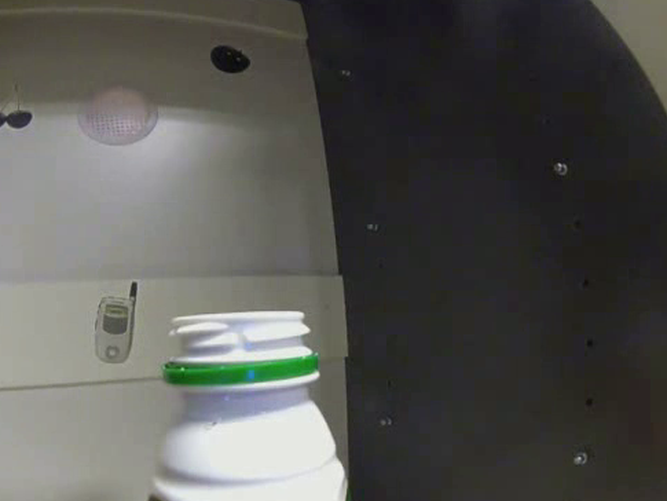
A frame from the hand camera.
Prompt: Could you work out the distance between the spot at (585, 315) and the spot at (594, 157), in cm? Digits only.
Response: 8.5

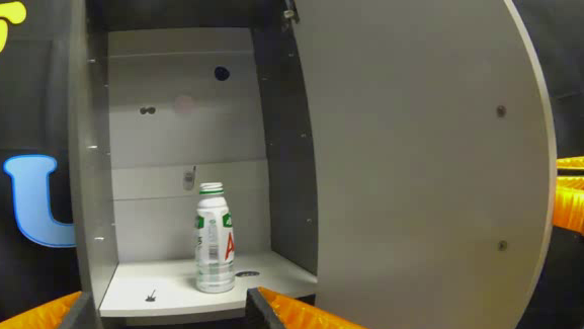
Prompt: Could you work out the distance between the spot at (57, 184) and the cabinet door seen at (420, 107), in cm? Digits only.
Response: 87.3

